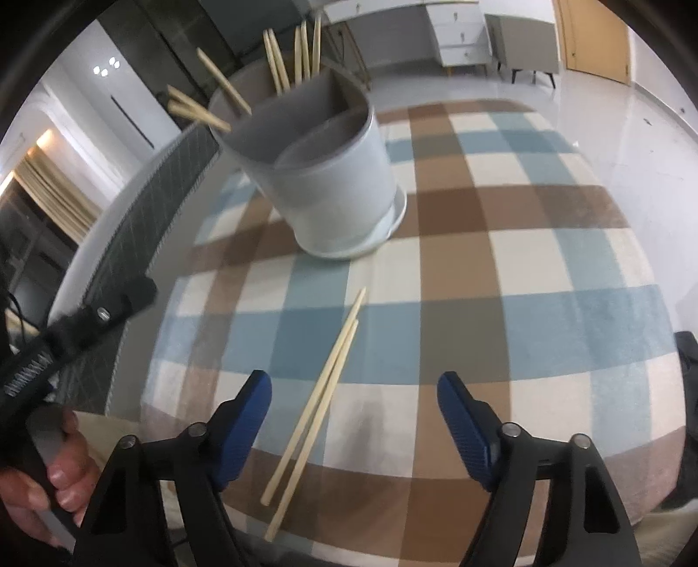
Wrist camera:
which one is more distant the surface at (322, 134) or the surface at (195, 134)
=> It's the surface at (195, 134).
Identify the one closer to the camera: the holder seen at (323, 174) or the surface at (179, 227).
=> The holder seen at (323, 174) is nearer.
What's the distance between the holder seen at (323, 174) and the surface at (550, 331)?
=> It's about 0.186 metres.
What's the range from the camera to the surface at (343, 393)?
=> That's 0.184 metres.
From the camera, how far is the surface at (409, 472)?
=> It's 0.143 metres away.
